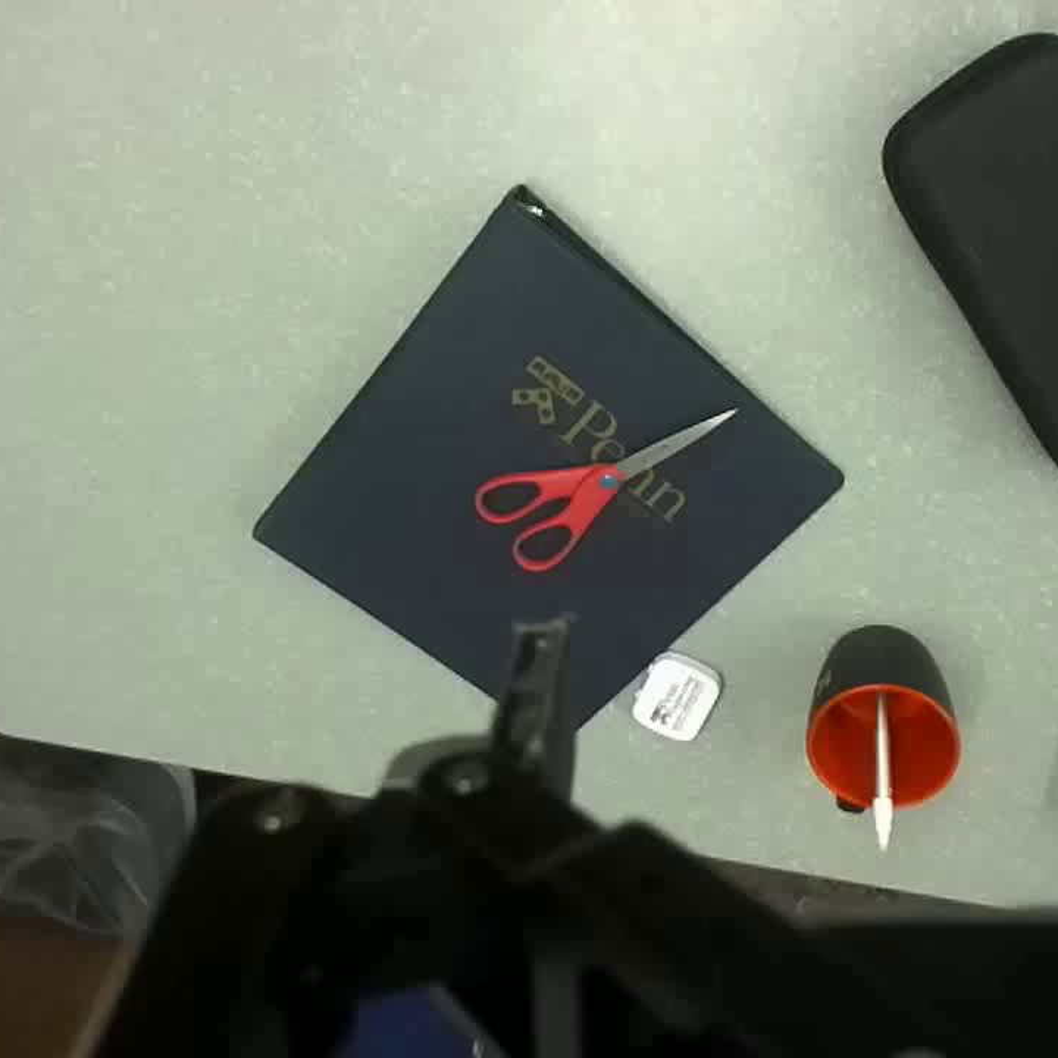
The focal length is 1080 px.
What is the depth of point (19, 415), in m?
0.749
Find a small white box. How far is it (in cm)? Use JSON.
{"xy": [676, 697], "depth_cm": 73.8}
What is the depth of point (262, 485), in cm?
73.8
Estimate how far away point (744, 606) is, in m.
0.712
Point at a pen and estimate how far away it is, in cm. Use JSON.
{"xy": [882, 773], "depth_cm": 65.3}
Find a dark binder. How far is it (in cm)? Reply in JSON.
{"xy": [535, 369], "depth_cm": 64.4}
